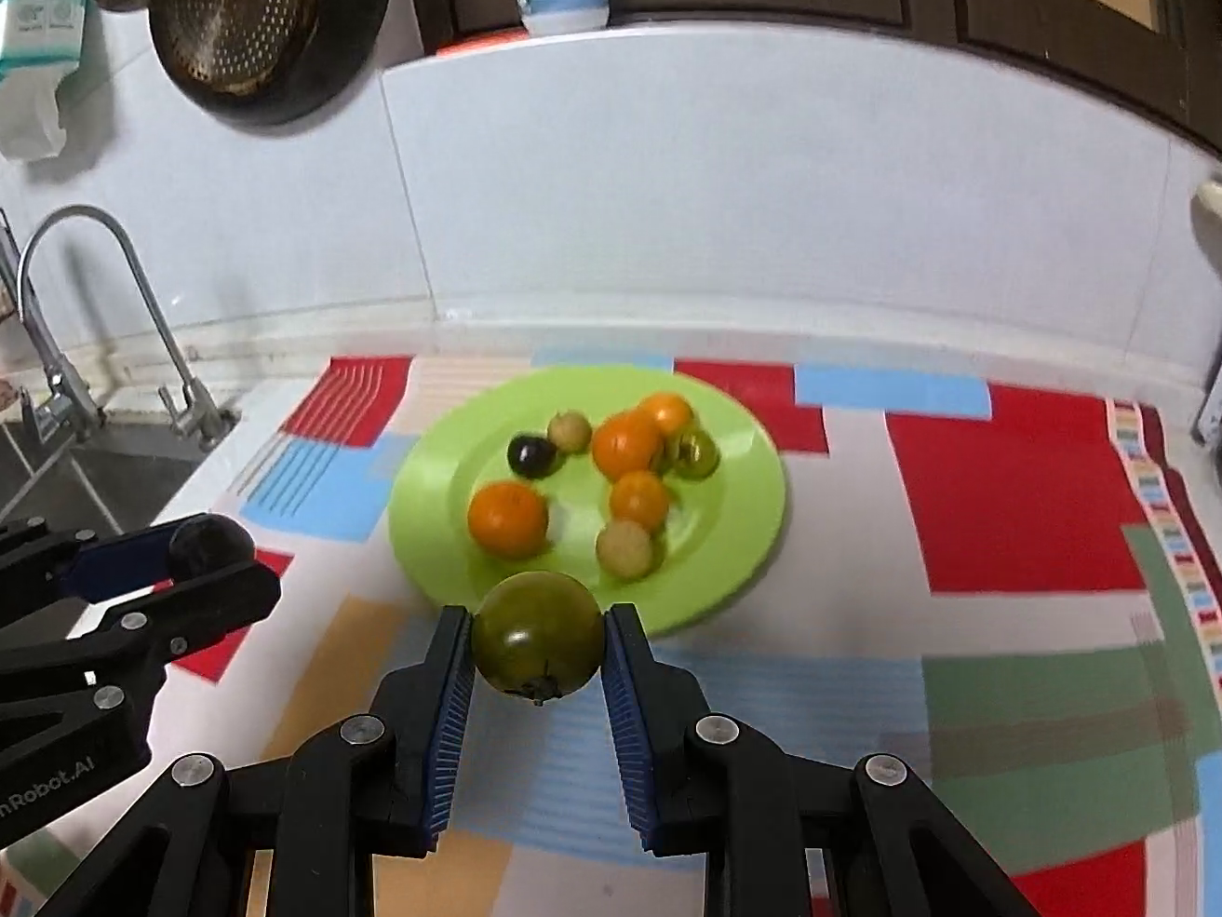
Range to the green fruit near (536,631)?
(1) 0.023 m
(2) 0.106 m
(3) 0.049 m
2
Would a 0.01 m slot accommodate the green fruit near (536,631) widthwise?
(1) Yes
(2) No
2
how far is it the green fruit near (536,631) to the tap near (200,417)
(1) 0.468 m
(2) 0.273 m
1
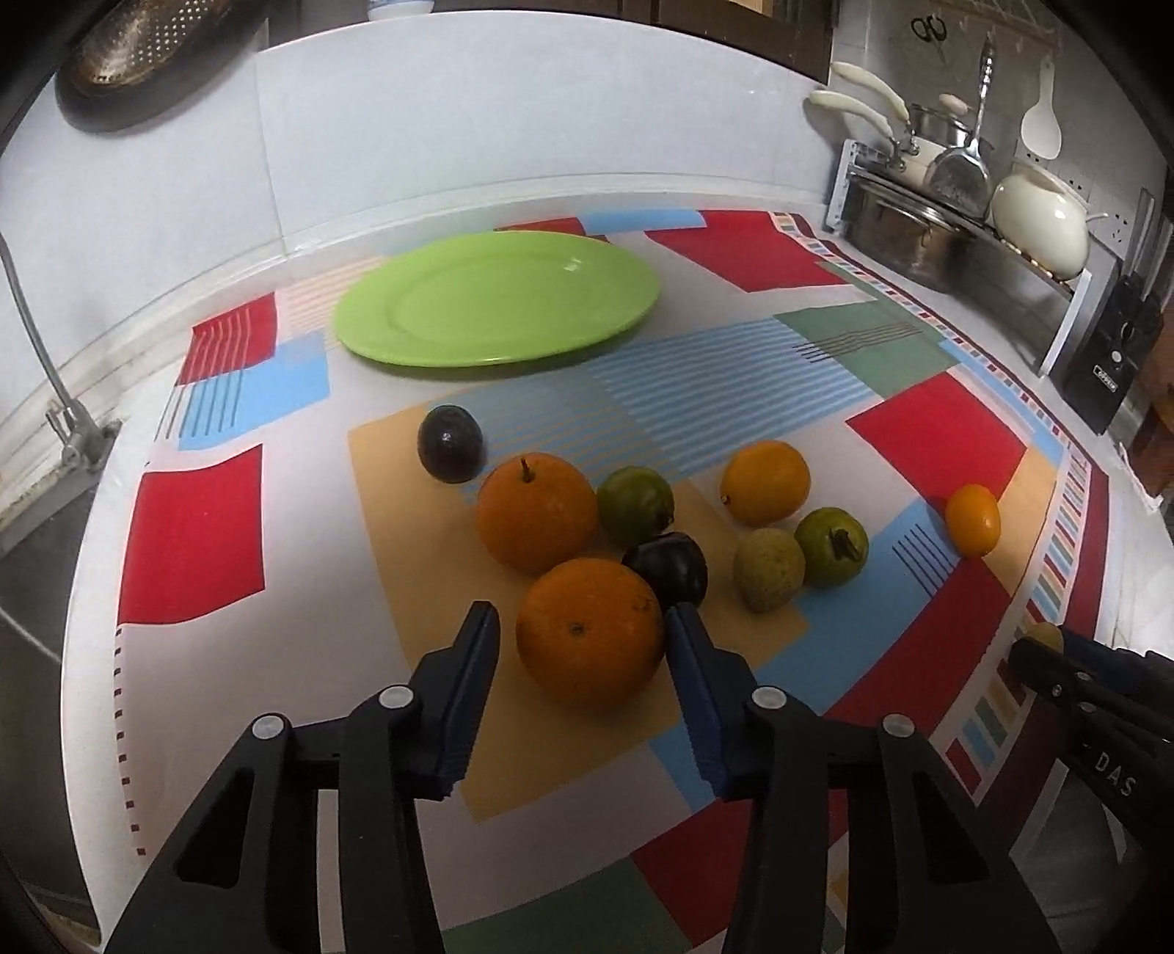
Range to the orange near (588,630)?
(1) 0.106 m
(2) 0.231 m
1
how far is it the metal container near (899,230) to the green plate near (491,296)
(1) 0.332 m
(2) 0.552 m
2
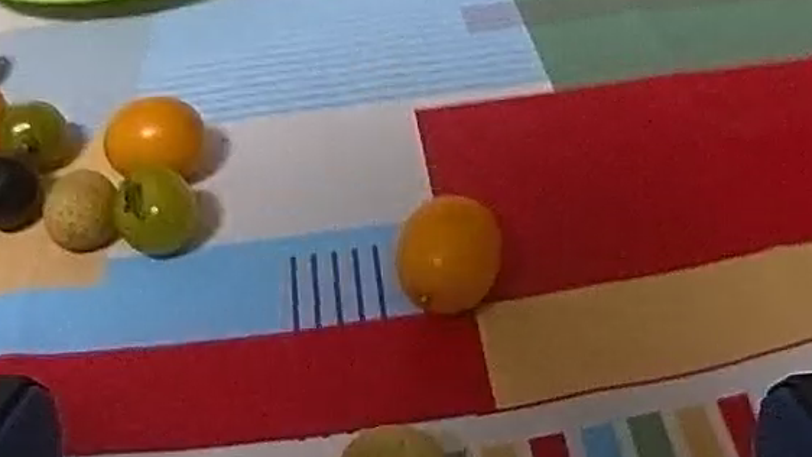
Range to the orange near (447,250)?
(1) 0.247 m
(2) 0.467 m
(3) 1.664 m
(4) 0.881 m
1
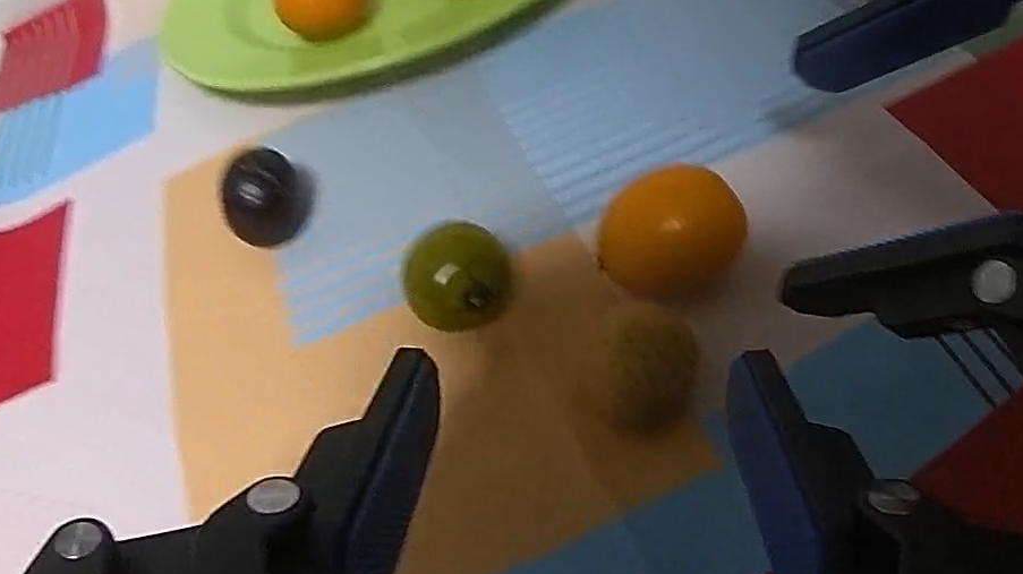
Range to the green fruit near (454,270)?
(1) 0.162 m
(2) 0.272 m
1
